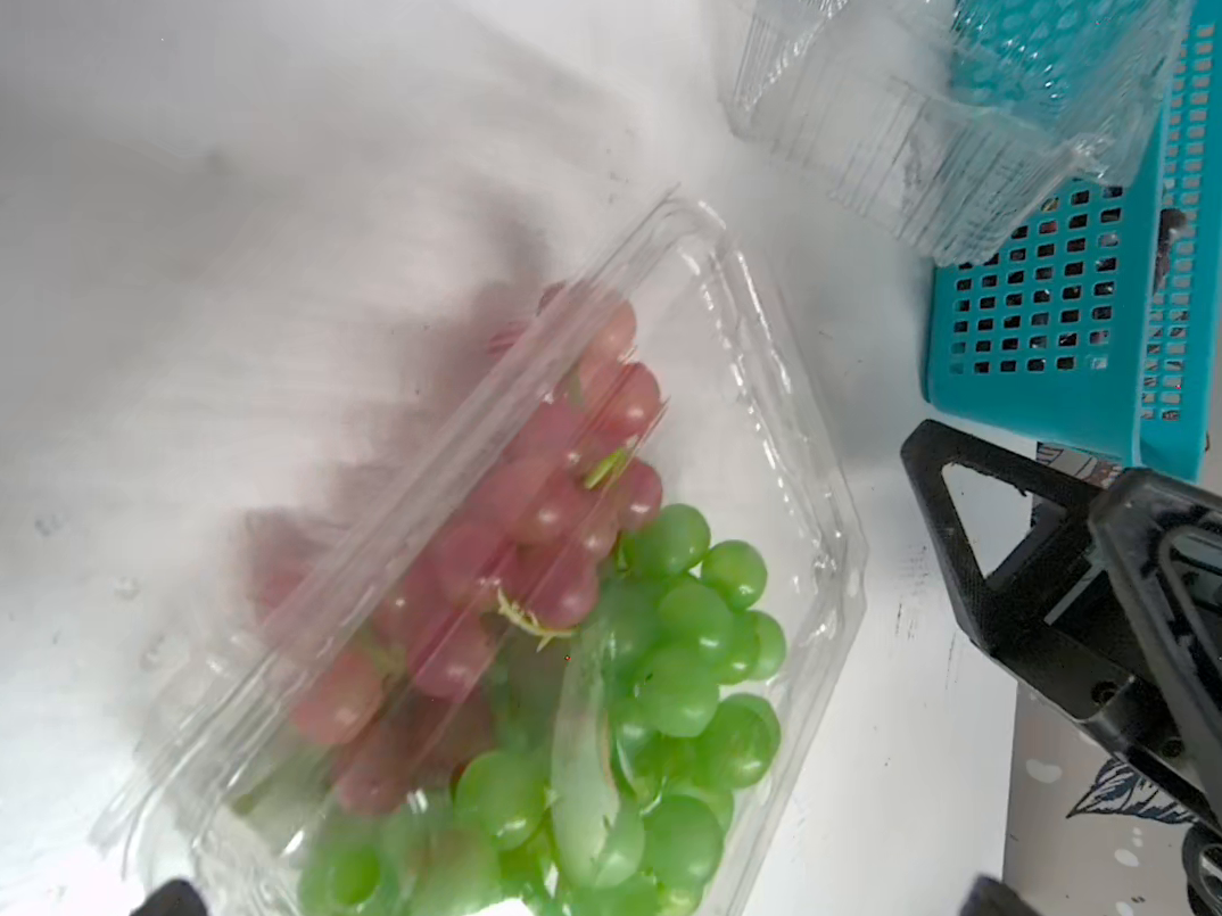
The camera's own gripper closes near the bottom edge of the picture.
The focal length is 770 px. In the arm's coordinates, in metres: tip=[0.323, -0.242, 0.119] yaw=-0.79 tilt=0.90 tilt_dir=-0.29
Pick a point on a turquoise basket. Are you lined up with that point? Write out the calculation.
Turquoise basket: pixel (1076, 326)
Where the gripper would land if it went straight down: (220, 705)
Error right in the picture ≈ 0.365 m
Error up in the picture ≈ 0.094 m
Picture right, in the arm's axes = (cos(yaw), sin(yaw)) = (cos(-0.79), sin(-0.79)) = (0.704, -0.710)
Picture up, in the arm's axes = (-sin(yaw), cos(yaw)) = (0.710, 0.704)
Move = error right × picture right + error up × picture up = 0.365 × (0.704, -0.710) + 0.094 × (0.710, 0.704) = (0.324, -0.193) m
Target = tip + move = (0.323, -0.242) + (0.324, -0.193) = (0.647, -0.435) m
Distance to move = √(0.324² + (-0.193)²) = 0.377 m
Lined up (within 0.02 m)? 0.377 ≥ 0.02, so no
